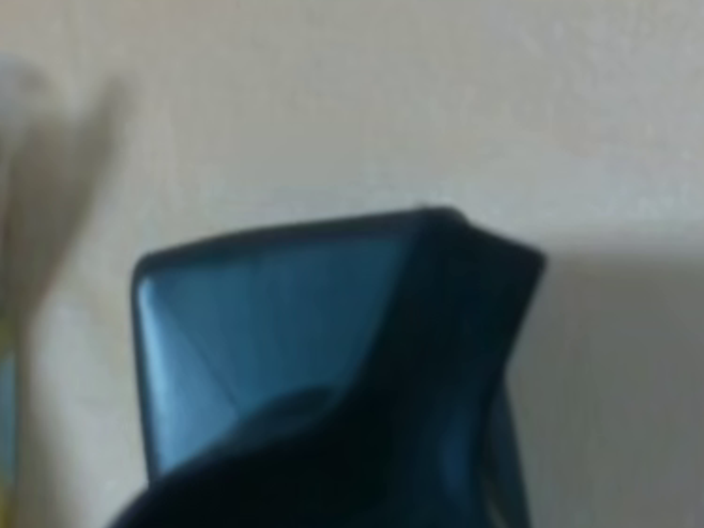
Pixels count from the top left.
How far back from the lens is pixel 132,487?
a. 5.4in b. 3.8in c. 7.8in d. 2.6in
c.
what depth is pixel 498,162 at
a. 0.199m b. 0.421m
a.
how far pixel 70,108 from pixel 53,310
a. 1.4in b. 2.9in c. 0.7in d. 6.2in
a.
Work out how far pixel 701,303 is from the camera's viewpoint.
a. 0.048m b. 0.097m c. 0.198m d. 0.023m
c.
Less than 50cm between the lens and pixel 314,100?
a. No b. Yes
b.
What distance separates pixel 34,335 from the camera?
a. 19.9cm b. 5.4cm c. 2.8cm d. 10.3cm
a.
